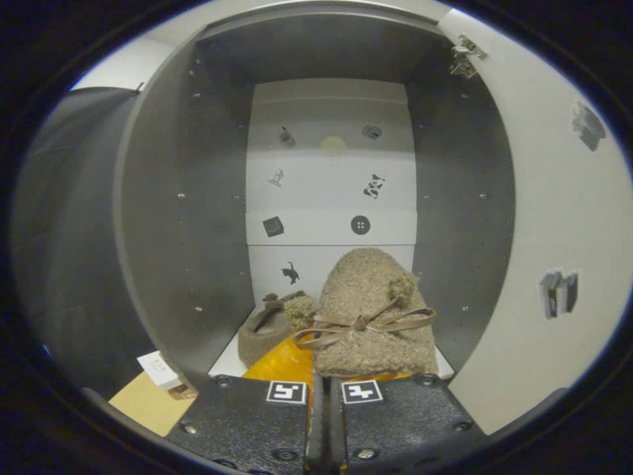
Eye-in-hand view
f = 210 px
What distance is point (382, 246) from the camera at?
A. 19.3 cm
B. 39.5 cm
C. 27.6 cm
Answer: B.
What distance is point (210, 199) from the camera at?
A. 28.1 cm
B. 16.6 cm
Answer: A.
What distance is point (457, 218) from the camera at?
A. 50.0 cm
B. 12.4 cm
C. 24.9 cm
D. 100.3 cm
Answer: C.
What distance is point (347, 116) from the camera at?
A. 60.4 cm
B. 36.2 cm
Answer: B.
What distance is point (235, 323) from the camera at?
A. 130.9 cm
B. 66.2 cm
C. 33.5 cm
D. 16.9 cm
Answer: C.
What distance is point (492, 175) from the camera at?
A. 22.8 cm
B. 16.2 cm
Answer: B.
